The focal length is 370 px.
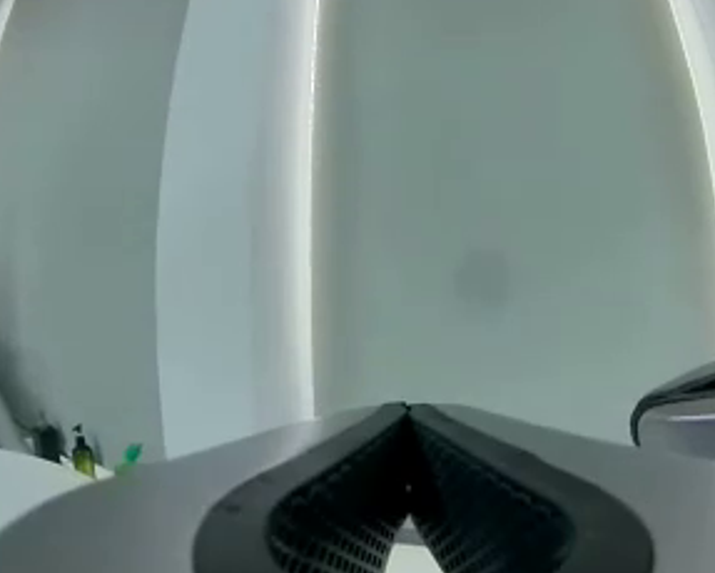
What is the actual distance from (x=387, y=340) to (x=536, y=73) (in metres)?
0.593

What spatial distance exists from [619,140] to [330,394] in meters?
0.741

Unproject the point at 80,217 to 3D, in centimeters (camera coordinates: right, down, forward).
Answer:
(-83.5, -17.7, 100.7)

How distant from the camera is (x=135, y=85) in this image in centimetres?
93.8

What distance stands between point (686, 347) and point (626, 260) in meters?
0.202

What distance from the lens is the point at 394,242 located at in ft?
2.288

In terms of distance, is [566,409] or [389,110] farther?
[389,110]

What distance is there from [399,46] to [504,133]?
294 millimetres

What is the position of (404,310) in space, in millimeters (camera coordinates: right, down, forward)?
(87, 45, 698)

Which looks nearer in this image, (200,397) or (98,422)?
(200,397)

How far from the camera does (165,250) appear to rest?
0.648 meters

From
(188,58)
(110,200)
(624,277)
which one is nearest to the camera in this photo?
(624,277)

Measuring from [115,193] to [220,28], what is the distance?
1.903 feet

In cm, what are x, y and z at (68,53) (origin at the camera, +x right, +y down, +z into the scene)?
(-110.5, -80.4, 106.8)

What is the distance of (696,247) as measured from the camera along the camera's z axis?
0.520 meters

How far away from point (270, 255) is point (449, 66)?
505 mm

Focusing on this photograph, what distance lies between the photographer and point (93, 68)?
1.011 metres

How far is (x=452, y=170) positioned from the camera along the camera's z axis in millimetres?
657

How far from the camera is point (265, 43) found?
23.06 inches

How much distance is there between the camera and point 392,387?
71.2 centimetres

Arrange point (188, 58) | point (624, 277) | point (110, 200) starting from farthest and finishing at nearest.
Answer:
point (110, 200), point (188, 58), point (624, 277)

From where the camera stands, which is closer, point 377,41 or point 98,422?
point 377,41

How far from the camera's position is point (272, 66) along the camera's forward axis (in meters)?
0.604
